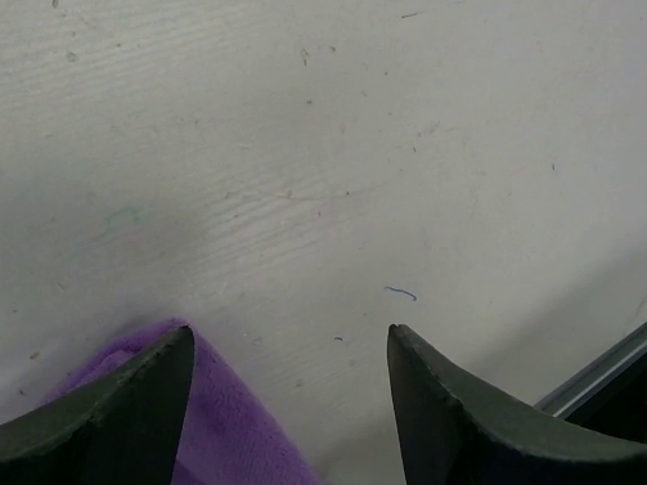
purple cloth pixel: (228,449)
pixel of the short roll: No short roll visible
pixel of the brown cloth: Not in frame
